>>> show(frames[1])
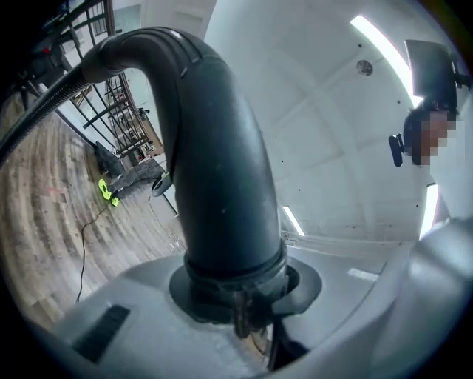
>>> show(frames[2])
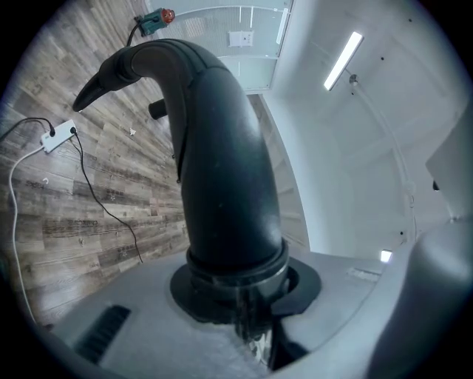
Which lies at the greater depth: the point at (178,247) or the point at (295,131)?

point at (295,131)

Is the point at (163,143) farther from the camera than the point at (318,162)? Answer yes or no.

No

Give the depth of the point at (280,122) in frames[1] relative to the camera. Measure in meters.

2.53

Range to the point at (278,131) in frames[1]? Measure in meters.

2.72

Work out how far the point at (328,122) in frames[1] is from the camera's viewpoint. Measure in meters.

1.74

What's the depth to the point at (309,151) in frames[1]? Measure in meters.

2.43

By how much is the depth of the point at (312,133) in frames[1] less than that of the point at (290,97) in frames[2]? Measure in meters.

0.54

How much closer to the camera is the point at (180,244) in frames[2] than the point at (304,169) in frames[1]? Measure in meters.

1.50

